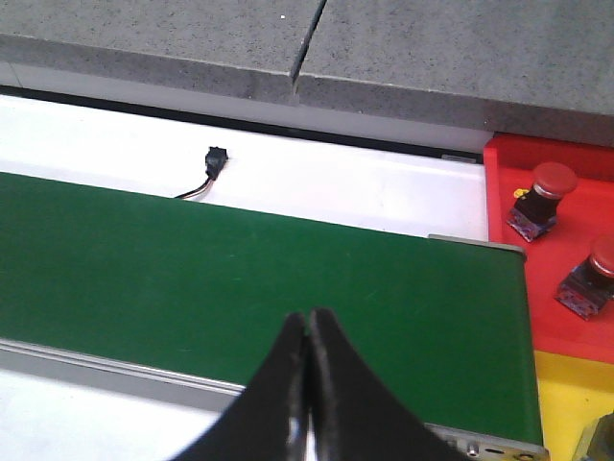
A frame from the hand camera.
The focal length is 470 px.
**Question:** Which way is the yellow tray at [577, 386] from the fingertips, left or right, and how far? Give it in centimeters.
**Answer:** Right 21.5 cm

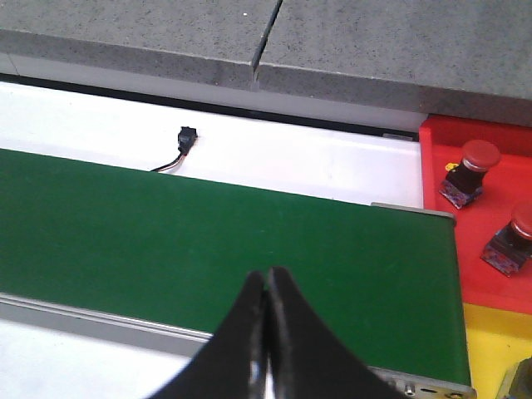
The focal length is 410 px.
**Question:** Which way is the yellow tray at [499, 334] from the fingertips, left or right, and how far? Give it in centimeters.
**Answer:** Right 21.4 cm

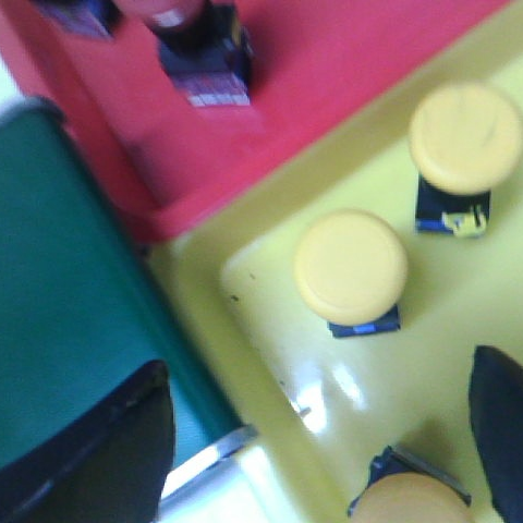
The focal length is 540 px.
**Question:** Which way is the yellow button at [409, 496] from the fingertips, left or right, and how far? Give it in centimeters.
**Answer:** Right 2.4 cm

